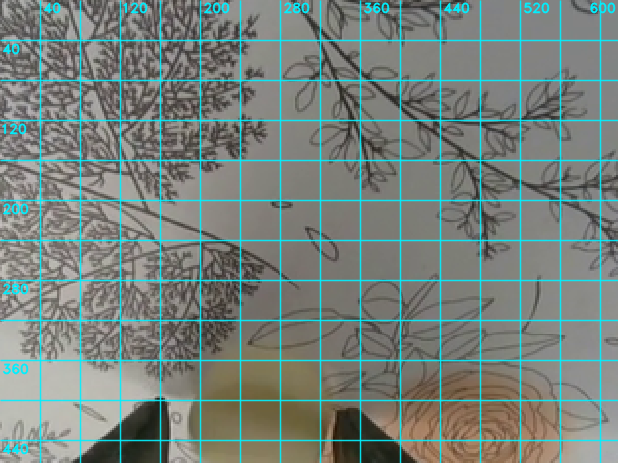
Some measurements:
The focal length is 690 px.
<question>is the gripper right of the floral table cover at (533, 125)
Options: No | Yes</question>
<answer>No</answer>
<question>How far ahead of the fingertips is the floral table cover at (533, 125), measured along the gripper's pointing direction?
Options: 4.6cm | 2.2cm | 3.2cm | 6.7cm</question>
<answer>2.2cm</answer>
